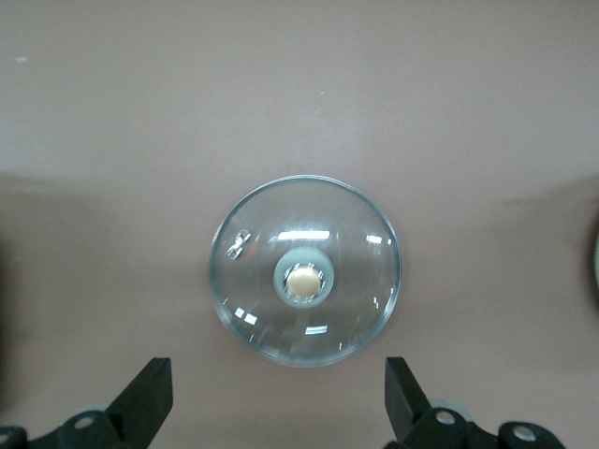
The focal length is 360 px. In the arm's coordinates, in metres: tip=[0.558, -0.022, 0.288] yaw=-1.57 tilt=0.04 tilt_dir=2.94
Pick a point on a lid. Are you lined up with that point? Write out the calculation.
Lid: at (307, 269)
Spot straight below the gripper: (296, 250)
Error right in the image ≈ 0.013 m
Error up in the image ≈ -0.019 m
Image right, in the arm's axes = (cos(yaw), sin(yaw)) = (cos(-1.57), sin(-1.57)) = (0.001, -1.000)
Image up, in the arm's axes = (-sin(yaw), cos(yaw)) = (1.000, 0.001)
Move = error right × image right + error up × image up = 0.013 × (0.001, -1.000) + (-0.019) × (1.000, 0.001) = (-0.019, -0.013) m
Goal = tip + move = (0.558, -0.022) + (-0.019, -0.013) = (0.539, -0.035) m
Distance to move = √((-0.019)² + (-0.013)²) = 0.023 m
Lined up (within 0.02 m)? 0.023 ≥ 0.02, so no
